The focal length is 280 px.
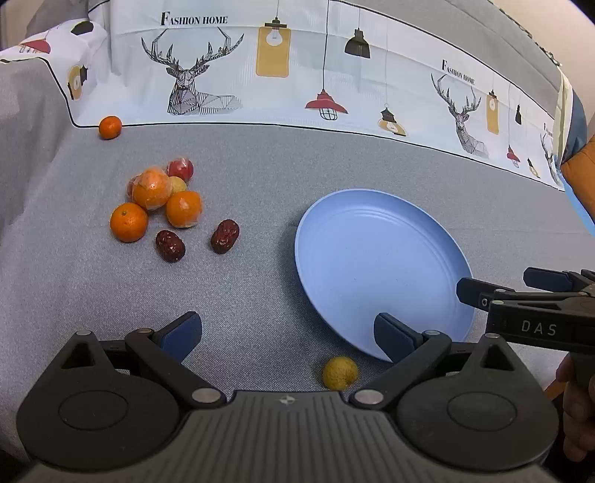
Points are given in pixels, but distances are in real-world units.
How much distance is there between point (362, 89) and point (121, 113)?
0.444 metres

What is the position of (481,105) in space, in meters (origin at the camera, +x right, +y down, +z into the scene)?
(0.511, -0.382, 0.536)

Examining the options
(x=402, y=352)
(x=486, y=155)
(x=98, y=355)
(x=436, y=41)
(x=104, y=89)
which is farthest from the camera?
(x=486, y=155)

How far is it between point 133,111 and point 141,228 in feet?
0.907

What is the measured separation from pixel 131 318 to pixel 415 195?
0.376 m

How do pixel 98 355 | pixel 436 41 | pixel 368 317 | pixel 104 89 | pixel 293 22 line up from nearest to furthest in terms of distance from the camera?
1. pixel 98 355
2. pixel 368 317
3. pixel 104 89
4. pixel 293 22
5. pixel 436 41

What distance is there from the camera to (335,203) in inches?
11.44

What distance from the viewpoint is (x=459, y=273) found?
0.268m

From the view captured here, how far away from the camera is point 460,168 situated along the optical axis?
463 millimetres

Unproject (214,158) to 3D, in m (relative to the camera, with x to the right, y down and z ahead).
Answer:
(-0.095, -0.113, 0.329)

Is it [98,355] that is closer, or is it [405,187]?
[98,355]

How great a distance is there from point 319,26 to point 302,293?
0.495 m

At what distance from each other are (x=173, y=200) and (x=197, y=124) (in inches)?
7.66

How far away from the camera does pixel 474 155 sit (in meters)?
0.528

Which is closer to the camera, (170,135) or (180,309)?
(180,309)

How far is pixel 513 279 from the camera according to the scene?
0.305m

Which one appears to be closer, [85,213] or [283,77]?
[85,213]

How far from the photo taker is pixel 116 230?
217 millimetres

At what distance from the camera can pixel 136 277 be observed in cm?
21.1

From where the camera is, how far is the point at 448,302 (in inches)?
10.03

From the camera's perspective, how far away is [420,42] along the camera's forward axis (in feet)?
1.454

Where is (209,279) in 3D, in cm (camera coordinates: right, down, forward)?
(-6.8, 2.7, 22.8)

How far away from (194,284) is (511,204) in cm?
60.4
